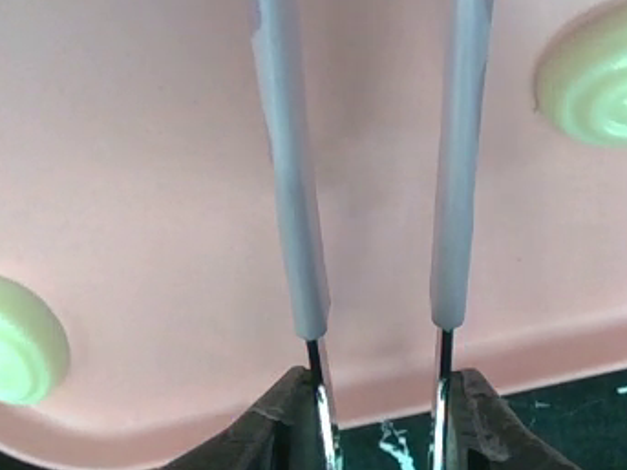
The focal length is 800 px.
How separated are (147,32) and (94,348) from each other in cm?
9.5

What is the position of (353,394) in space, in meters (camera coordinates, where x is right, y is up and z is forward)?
(0.012, -0.044, 0.219)

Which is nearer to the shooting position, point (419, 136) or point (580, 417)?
point (419, 136)

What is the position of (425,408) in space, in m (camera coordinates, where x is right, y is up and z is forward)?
(0.030, -0.047, 0.210)

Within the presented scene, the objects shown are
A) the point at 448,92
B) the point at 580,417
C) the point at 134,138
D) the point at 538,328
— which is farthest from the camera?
the point at 580,417

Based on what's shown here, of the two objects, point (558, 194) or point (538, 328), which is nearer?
point (558, 194)

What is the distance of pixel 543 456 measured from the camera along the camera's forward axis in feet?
0.307

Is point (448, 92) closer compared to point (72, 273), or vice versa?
point (448, 92)

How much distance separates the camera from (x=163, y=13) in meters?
0.160

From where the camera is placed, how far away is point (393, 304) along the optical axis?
0.201 m

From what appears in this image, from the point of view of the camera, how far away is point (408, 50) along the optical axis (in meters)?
0.159

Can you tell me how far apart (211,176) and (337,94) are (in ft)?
0.116

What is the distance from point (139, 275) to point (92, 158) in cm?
3.4

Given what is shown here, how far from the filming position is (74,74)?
0.558 feet

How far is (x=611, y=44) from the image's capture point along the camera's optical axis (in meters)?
0.145

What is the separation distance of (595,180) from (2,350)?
0.489ft

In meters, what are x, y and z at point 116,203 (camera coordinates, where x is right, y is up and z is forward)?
(-0.044, 0.007, 0.190)

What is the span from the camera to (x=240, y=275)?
20.0 cm

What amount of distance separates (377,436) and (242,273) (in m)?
0.075

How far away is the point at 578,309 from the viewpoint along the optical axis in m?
0.196

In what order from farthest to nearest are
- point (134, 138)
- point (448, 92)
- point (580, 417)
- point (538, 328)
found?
point (580, 417)
point (538, 328)
point (134, 138)
point (448, 92)

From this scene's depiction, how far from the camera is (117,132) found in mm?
178

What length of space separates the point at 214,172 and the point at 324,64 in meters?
0.037
